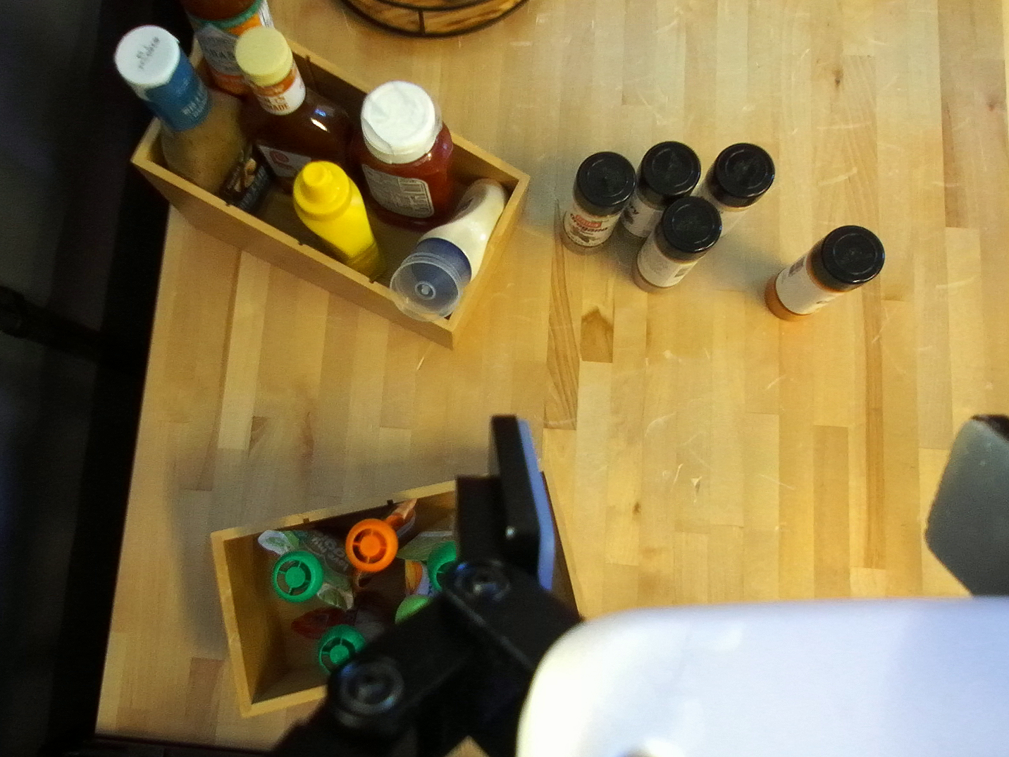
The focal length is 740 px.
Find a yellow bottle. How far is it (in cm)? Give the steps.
Position in the image: (330, 208)
Opposite edges: (321, 237), (363, 202)
Span in the image = sqrt((363 - 321)^2 + (237 - 202)^2) = 55 px
True span: about 3.9 cm
Depth = focal length * true span / span in the image = 740 * 3.9 / 55 = 52.5 cm
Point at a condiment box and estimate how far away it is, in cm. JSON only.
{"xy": [270, 235], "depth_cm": 57.2}
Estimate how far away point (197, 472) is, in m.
0.645
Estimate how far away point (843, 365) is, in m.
0.629
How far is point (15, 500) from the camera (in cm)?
72.9
